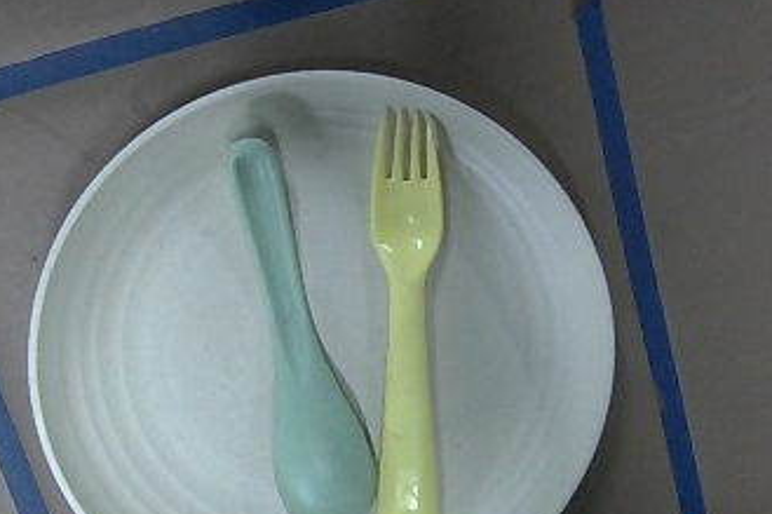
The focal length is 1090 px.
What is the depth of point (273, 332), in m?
0.353
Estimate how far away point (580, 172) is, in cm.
35.8
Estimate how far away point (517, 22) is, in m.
0.344
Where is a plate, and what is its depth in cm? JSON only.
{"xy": [151, 364], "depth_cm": 34.5}
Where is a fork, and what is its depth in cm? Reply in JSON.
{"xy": [407, 160], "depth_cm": 34.5}
